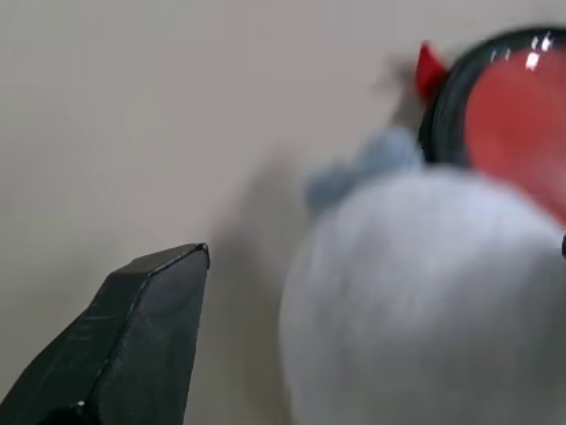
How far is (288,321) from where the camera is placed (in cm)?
10.9

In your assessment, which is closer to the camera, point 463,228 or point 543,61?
point 463,228

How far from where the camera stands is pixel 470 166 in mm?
191

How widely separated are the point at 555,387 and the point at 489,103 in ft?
0.479

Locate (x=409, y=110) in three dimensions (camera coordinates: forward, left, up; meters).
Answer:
(0.217, -0.052, 0.042)

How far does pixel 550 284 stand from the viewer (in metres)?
0.096

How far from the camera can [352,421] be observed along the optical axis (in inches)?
3.81

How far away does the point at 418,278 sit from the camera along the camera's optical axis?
0.099m

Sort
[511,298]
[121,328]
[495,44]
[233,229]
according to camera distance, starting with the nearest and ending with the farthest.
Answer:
[121,328] → [511,298] → [233,229] → [495,44]

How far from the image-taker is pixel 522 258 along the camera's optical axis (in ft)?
0.322

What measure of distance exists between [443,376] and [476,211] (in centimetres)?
3.3

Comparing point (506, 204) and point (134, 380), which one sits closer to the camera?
point (134, 380)

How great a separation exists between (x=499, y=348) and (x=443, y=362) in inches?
0.40

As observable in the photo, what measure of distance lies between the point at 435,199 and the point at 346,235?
0.065 feet

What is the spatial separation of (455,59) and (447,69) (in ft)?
0.033

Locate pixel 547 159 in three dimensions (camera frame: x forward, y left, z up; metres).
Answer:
(0.201, -0.102, 0.020)

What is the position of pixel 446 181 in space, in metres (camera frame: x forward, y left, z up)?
(0.113, -0.035, 0.006)

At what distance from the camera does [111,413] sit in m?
0.065

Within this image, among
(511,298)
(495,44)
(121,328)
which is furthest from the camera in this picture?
(495,44)

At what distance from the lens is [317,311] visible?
105 millimetres

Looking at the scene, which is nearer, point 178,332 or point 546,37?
point 178,332

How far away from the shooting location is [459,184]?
0.371 feet
